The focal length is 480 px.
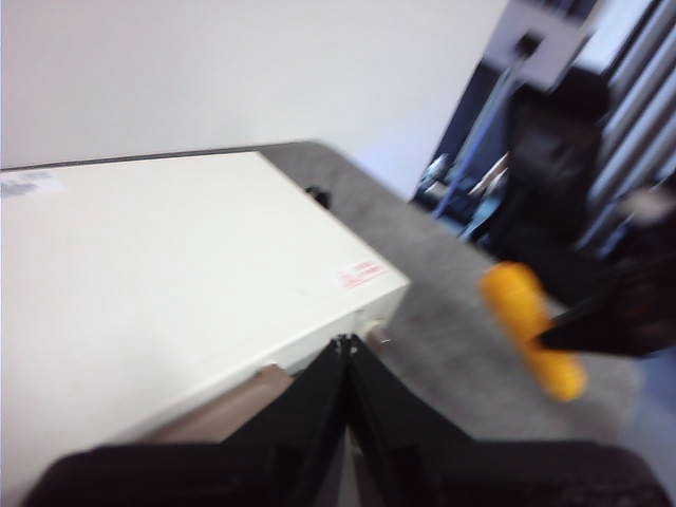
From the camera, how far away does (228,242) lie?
0.336 metres

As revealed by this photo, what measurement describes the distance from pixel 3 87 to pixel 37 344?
47.9 centimetres

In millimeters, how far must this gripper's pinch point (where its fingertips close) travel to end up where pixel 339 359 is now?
13

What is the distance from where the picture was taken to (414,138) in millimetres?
1417

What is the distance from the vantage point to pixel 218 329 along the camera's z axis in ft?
0.886

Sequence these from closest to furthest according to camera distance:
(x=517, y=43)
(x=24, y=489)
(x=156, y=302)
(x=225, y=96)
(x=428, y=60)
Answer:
(x=24, y=489), (x=156, y=302), (x=225, y=96), (x=428, y=60), (x=517, y=43)

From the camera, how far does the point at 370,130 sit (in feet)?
3.994

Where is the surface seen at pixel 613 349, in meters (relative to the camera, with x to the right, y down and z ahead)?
(0.173, 0.062, 0.312)

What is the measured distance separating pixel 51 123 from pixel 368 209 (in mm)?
516

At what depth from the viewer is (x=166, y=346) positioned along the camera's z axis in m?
0.248

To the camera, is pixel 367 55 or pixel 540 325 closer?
pixel 540 325

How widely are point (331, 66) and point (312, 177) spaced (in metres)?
0.233

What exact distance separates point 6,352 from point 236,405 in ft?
0.352

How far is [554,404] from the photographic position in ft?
2.182

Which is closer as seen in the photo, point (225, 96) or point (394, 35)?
point (225, 96)

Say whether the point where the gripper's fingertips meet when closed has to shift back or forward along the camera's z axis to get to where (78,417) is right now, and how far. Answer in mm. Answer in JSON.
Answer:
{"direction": "forward", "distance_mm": 80}

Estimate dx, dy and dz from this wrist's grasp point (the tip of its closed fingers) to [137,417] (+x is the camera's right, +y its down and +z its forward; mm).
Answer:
(-93, 43, 90)

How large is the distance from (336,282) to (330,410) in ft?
0.837

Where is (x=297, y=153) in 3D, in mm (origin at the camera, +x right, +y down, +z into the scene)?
(-101, -207, 985)

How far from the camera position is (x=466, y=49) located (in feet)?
4.345

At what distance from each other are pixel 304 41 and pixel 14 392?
2.593ft

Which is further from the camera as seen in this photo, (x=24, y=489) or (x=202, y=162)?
(x=202, y=162)

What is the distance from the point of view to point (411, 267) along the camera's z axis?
80.1cm

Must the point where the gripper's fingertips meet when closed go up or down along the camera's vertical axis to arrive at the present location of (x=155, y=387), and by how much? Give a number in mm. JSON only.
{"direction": "down", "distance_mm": 33}

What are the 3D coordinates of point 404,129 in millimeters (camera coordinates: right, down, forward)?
(161, -349, 1339)

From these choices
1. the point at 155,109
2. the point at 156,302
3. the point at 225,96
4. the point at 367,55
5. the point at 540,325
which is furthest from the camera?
the point at 367,55

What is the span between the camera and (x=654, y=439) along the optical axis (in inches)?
26.90
